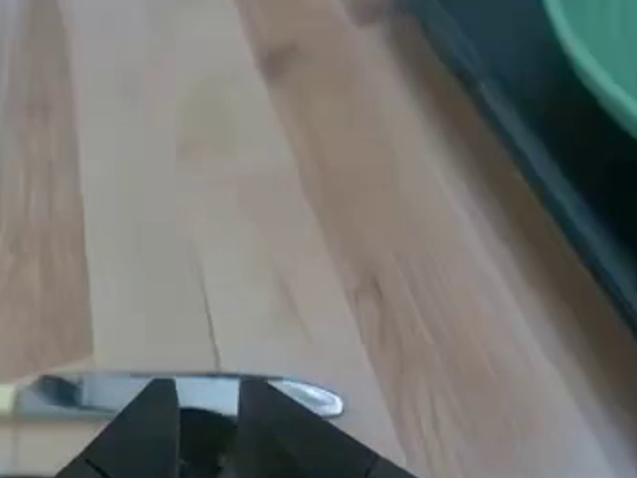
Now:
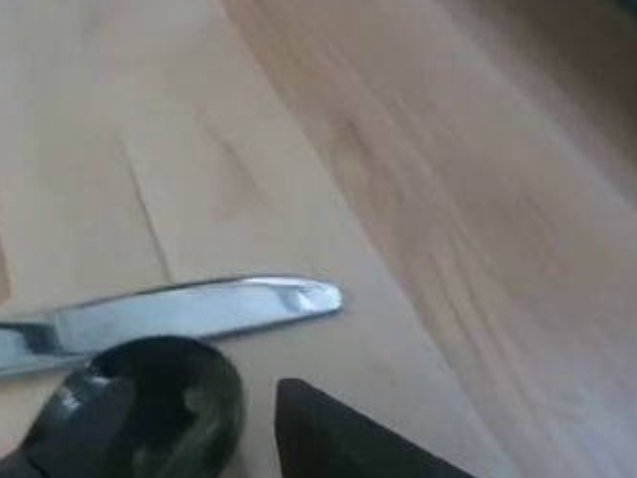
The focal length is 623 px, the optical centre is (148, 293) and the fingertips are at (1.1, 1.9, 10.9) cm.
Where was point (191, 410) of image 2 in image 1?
[220, 466]
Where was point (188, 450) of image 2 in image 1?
out of view
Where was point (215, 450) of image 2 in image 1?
out of view
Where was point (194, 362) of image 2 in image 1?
[226, 434]
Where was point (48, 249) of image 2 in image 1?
[128, 325]
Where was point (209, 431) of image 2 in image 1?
out of view
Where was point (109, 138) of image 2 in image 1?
[188, 247]
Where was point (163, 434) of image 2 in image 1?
out of view
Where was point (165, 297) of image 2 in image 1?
[213, 381]
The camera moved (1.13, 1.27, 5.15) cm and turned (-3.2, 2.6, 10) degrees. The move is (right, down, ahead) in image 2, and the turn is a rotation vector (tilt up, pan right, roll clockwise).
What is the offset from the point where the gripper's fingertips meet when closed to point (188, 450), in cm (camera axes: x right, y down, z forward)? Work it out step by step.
Same point in image 1: out of view, so can't triangulate
Estimated depth ≈ 12.0 cm
Right of the camera = (x − centre x) × depth / focal length = (188 − 148) × 12.0 / 623 = 0.8 cm
Down from the camera = (y − centre y) × depth / focal length = (450 − 293) × 12.0 / 623 = 3.0 cm
From the fingertips = (right, down, depth) − fingertips = (0.8, 3.0, 12.0) − (1.1, 1.9, 10.9) = (-0.3, 1.1, 1.1) cm
Would closing now pinch that exact spot? maybe
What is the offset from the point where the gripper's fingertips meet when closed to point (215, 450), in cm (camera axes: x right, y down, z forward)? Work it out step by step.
Same point in image 1: out of view, so can't triangulate
Estimated depth ≈ 12.1 cm
Right of the camera = (x − centre x) × depth / focal length = (215 − 148) × 12.1 / 623 = 1.3 cm
Down from the camera = (y − centre y) × depth / focal length = (450 − 293) × 12.1 / 623 = 3.0 cm
From the fingertips = (right, down, depth) − fingertips = (1.3, 3.0, 12.1) − (1.1, 1.9, 10.9) = (0.2, 1.1, 1.2) cm
Would closing now pinch that exact spot? maybe
